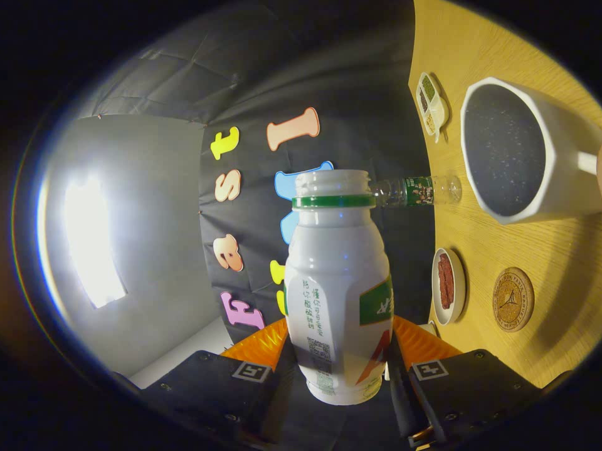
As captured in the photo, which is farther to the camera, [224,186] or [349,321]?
[224,186]

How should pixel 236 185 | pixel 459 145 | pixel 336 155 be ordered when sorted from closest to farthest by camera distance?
1. pixel 459 145
2. pixel 336 155
3. pixel 236 185

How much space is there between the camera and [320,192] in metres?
0.09

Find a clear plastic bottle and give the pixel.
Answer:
(416, 191)

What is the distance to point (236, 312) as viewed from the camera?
1.21 metres

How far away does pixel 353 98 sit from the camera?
2.201 ft

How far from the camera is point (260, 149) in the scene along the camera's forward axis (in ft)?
3.04

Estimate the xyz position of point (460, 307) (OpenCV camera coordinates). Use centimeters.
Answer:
(28.1, 17.5, 26.1)

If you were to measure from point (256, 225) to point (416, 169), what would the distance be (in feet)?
2.56

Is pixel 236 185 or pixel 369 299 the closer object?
pixel 369 299

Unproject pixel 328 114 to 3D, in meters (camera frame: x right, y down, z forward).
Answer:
(0.089, -0.528, 0.736)

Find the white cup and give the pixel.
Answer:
[521,150]

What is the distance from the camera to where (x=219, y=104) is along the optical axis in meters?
0.84

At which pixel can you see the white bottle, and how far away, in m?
(339, 281), 0.077 m

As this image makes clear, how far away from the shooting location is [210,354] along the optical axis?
70mm

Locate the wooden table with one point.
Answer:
(565, 300)

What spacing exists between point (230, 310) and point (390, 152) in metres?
1.40

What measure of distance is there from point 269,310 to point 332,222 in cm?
114.0

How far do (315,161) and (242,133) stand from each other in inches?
18.73

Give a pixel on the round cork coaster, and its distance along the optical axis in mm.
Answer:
[513, 299], 110 mm

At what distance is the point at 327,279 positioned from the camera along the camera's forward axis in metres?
0.08

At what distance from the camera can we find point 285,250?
37.93 inches
